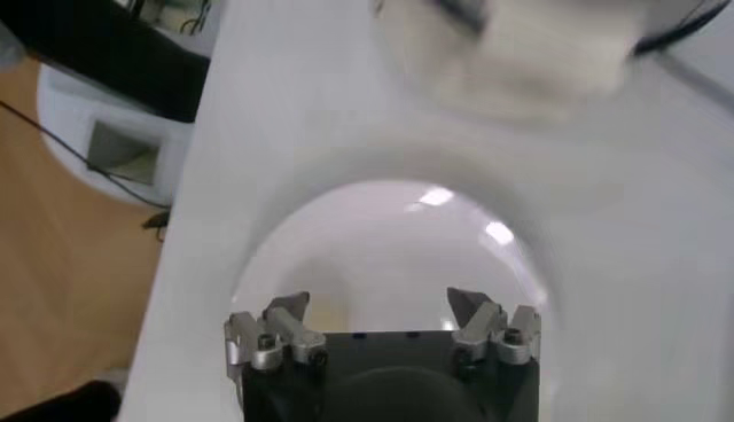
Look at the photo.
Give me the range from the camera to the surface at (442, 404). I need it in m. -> 0.125 metres.
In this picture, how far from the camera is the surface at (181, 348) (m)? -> 0.374 metres.
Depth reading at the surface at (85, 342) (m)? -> 1.116 metres.
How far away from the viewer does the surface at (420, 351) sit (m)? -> 0.157 metres.
